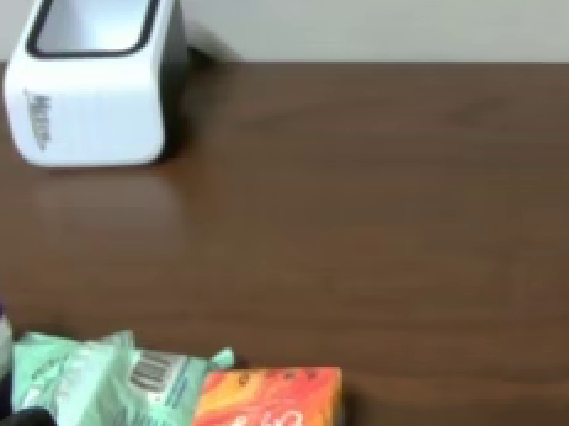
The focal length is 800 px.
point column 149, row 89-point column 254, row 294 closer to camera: point column 254, row 294
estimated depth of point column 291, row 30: 610 mm
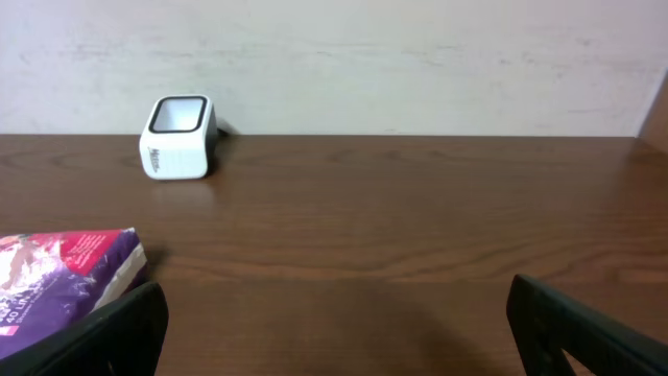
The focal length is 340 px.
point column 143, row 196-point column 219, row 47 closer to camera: point column 143, row 196
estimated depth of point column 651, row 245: 350 mm
